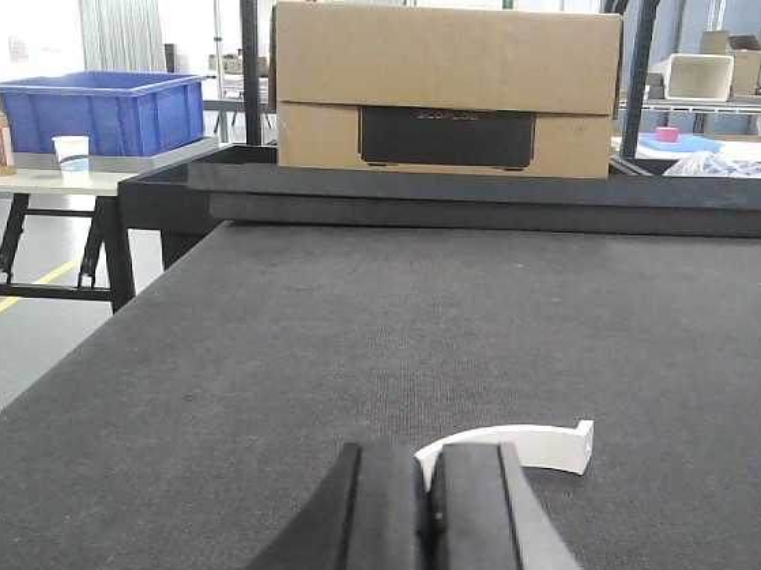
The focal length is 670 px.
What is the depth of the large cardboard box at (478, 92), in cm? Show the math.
True size ≈ 45.5 cm
Edges: (274, 83), (614, 98)
Size in the image = √((614 − 274)² + (98 − 83)²) = 340 px
Depth = focal length × true size / size in the image = 670 × 45.5 / 340 = 89.7 cm
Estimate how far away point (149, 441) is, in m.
0.417
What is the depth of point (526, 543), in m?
0.080
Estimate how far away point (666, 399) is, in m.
0.487
